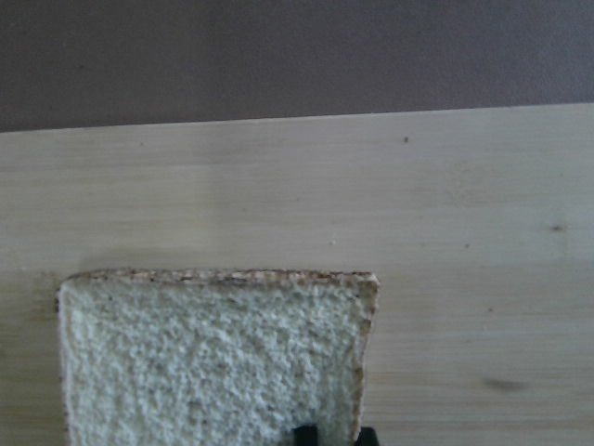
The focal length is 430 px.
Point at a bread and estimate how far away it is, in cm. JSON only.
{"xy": [190, 357], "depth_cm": 14.4}
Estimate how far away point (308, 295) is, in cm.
14.8
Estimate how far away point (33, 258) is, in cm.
16.6
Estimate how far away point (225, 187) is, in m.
0.162
